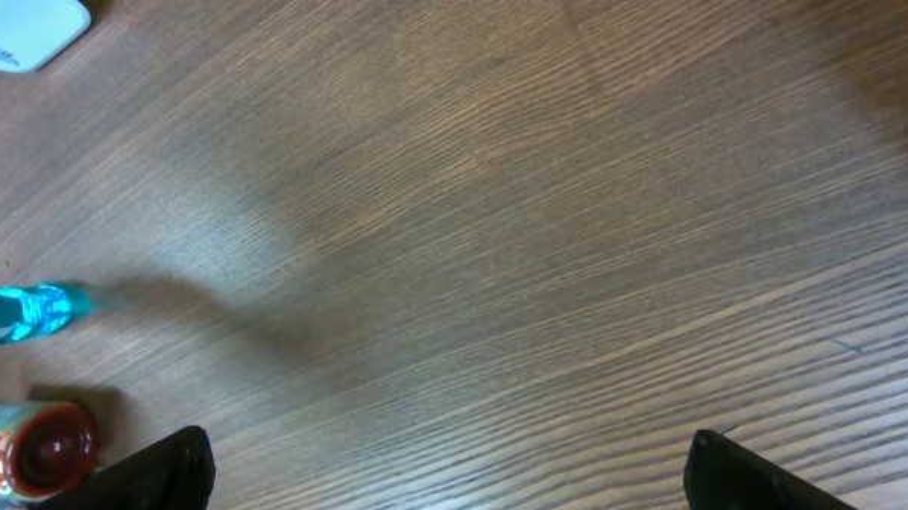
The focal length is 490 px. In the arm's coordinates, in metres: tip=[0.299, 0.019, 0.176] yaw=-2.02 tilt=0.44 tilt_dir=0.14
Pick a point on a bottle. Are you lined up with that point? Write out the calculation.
Bottle: at (17, 313)
Where the gripper would land: (535, 312)
Error right in the image ≈ -0.353 m
Error up in the image ≈ -0.012 m
Image right, in the arm's axes = (cos(yaw), sin(yaw)) = (cos(-2.02), sin(-2.02)) = (-0.434, -0.901)
Image up, in the arm's axes = (-sin(yaw), cos(yaw)) = (0.901, -0.434)
Move = error right × image right + error up × image up = -0.353 × (-0.434, -0.901) + (-0.012) × (0.901, -0.434) = (0.142, 0.323) m
Target = tip + move = (0.299, 0.019) + (0.142, 0.323) = (0.441, 0.342) m
Distance to move = √(0.142² + 0.323²) = 0.353 m
Lined up (within 0.02 m)? 0.353 ≥ 0.02, so no
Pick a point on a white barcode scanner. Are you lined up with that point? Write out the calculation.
White barcode scanner: at (20, 29)
Where the gripper would land: (535, 312)
Error right in the image ≈ -0.341 m
Error up in the image ≈ 0.180 m
Image right, in the arm's axes = (cos(yaw), sin(yaw)) = (cos(-2.02), sin(-2.02)) = (-0.434, -0.901)
Image up, in the arm's axes = (-sin(yaw), cos(yaw)) = (0.901, -0.434)
Move = error right × image right + error up × image up = -0.341 × (-0.434, -0.901) + 0.180 × (0.901, -0.434) = (0.310, 0.229) m
Target = tip + move = (0.299, 0.019) + (0.310, 0.229) = (0.609, 0.248) m
Distance to move = √(0.310² + 0.229²) = 0.385 m
Lined up (within 0.02 m)? 0.385 ≥ 0.02, so no
